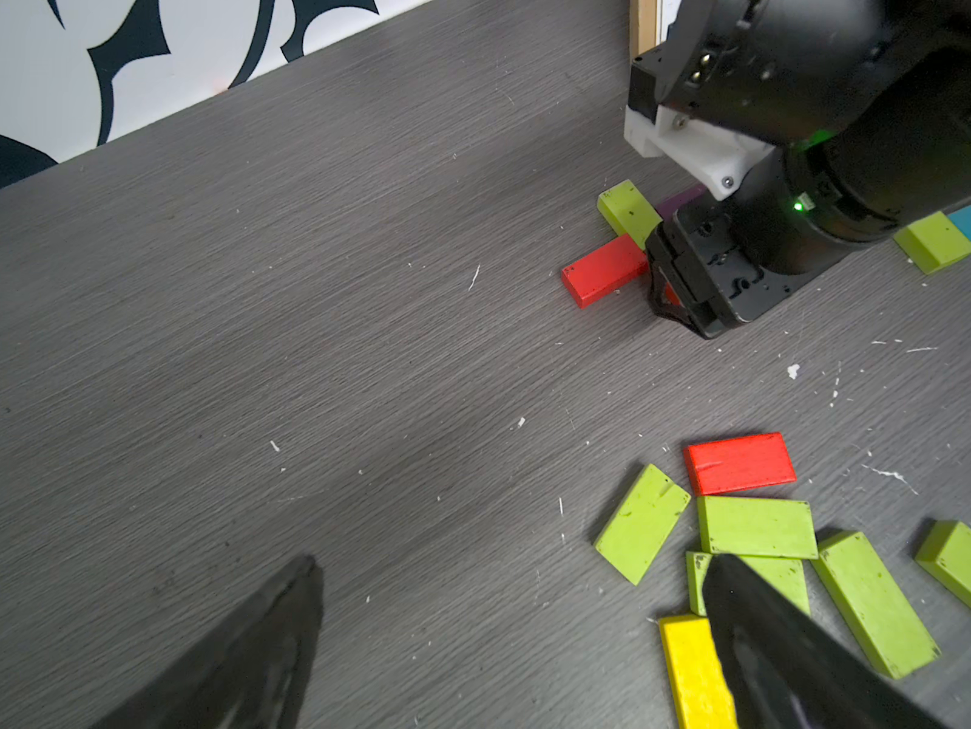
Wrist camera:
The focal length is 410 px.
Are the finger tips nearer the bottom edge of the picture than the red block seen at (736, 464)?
Yes.
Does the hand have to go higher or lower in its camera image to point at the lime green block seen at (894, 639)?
Down.
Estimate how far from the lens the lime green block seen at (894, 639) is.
21.4 centimeters.
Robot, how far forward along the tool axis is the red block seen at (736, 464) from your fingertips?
13.2 centimeters.
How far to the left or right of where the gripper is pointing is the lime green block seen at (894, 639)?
20.4 centimeters to the right.
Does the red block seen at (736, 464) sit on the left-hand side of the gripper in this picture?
No.
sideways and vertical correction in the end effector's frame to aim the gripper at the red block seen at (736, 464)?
14.2 centimeters to the right, 8.5 centimeters down.
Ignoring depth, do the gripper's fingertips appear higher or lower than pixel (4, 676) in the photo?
Higher.
